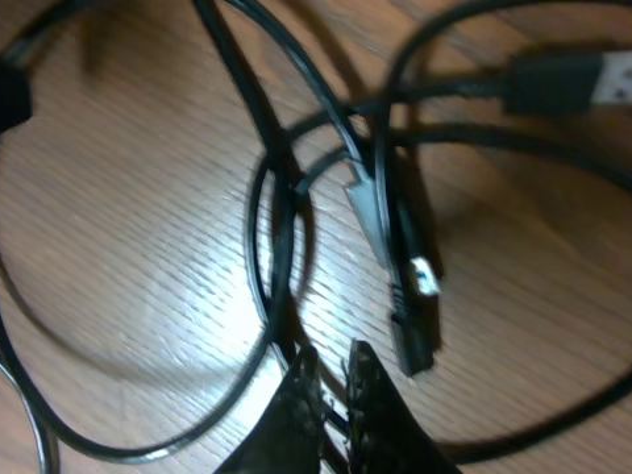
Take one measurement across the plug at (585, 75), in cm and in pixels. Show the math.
Real size: about 1.4 cm
Opposite edges: (584, 51), (588, 108)
Size in pixels = sqrt((588 - 584)^2 + (108 - 51)^2) = 57 px
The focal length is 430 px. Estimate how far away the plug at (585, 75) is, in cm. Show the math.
Distance from the camera = focal length * real size / size in pixels = 430 * 1.4 / 57 = 10.6 cm
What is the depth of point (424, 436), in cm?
6.0
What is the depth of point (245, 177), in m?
0.138
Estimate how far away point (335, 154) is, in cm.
12.8
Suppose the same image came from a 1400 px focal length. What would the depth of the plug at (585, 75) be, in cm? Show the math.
Distance from the camera = focal length * real size / size in pixels = 1400 * 1.4 / 57 = 34.4 cm
